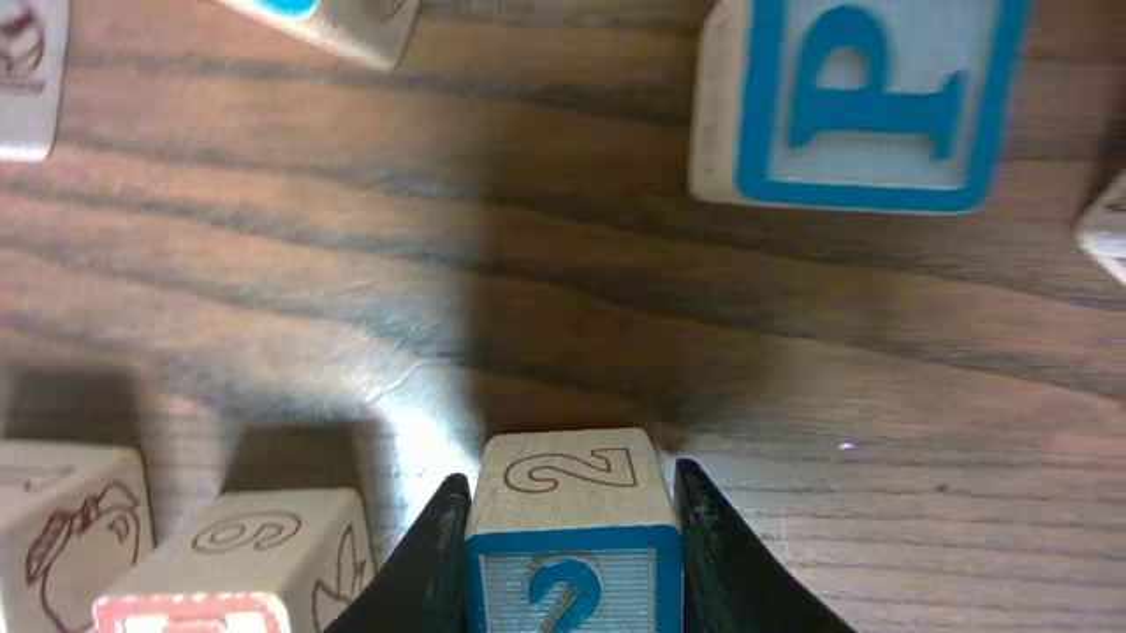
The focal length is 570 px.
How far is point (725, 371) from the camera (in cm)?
10.3
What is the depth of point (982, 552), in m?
0.108
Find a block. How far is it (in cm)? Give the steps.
Pixel: (572, 533)
Edges: (467, 531), (679, 531)
Apparent size = 679 − 467 = 212 px
Physical size ≈ 2.9 cm
Depth = focal length × physical size ÷ apparent size = 570 × 2.9 ÷ 212 = 7.8 cm
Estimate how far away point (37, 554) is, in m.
0.091
